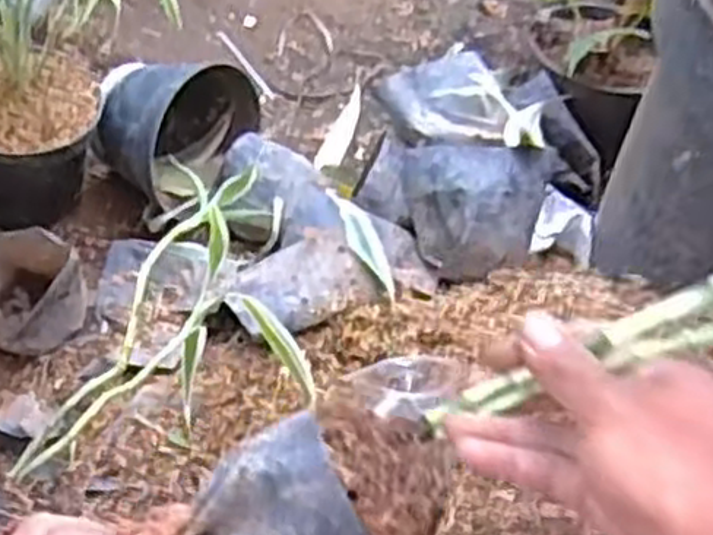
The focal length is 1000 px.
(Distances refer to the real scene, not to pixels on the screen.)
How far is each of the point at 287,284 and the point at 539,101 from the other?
29.0 centimetres

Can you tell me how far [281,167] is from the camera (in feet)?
2.675

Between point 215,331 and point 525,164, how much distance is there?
254 mm

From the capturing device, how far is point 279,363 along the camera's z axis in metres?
0.674

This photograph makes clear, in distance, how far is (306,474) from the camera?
1.413 ft

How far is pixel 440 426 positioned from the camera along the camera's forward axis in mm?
453

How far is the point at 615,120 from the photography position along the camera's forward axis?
885mm

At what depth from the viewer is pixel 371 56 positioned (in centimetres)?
105.9

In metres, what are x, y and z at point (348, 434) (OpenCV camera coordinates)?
(-0.006, 0.073, 0.438)

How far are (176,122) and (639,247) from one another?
41.1 cm

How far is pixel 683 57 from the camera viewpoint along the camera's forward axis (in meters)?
0.643

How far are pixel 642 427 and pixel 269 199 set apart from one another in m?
0.483

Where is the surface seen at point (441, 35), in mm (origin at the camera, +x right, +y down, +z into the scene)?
(80, -239, 1087)

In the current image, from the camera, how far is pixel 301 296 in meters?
0.689

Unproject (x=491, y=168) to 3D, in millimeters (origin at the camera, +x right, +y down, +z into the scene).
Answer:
(90, -69, 748)

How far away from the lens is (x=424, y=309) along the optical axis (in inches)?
28.68
